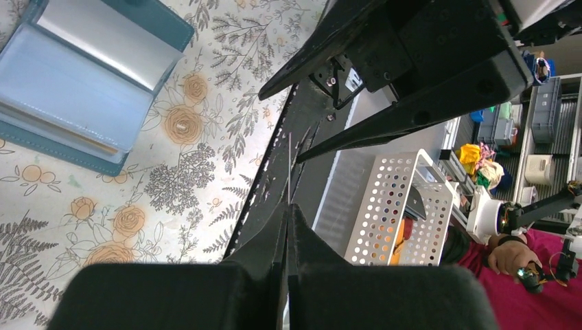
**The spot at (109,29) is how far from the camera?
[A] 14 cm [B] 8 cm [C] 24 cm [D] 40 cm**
C

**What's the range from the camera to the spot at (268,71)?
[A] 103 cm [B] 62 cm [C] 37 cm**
C

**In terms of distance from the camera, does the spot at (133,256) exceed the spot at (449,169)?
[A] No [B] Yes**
A

